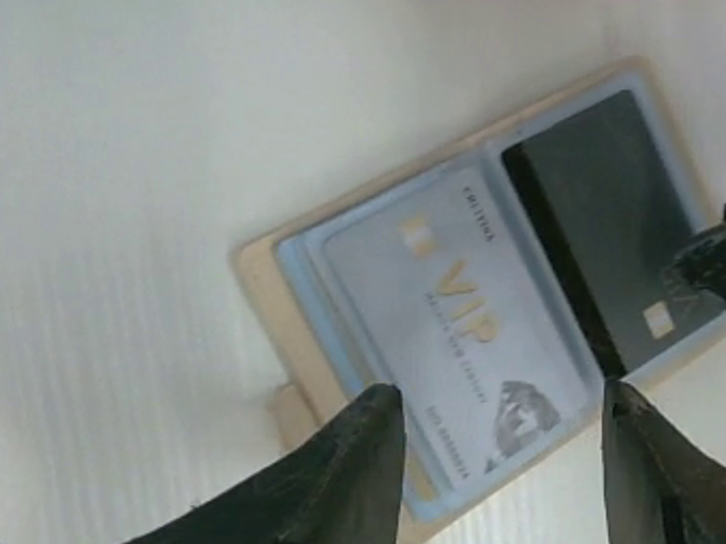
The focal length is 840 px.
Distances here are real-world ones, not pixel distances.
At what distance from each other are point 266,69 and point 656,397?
0.168 metres

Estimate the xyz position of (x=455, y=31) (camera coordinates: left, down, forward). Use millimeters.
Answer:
(-30, -77, 270)

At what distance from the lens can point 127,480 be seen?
0.769ft

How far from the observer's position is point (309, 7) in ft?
0.844

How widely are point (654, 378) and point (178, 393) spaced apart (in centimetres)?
15.6

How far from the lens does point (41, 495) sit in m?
0.229

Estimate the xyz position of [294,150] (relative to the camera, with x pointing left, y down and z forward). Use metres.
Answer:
(0.019, -0.035, 0.253)

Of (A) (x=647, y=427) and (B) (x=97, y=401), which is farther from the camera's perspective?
(B) (x=97, y=401)

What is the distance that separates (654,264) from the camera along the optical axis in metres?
0.276

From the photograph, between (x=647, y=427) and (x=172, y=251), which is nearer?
(x=647, y=427)

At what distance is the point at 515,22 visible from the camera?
0.905 feet

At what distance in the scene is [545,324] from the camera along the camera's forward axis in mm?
264

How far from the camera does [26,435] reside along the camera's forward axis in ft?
0.752

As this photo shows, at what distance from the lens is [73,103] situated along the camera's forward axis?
0.781 feet

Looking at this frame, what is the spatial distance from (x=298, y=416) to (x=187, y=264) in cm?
5.3

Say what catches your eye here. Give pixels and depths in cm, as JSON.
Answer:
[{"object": "silver card", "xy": [440, 307], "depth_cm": 26.0}, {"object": "black card", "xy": [596, 221], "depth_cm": 26.9}]

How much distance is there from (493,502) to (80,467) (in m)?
0.121

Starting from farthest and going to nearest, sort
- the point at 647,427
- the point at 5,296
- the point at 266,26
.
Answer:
1. the point at 266,26
2. the point at 5,296
3. the point at 647,427
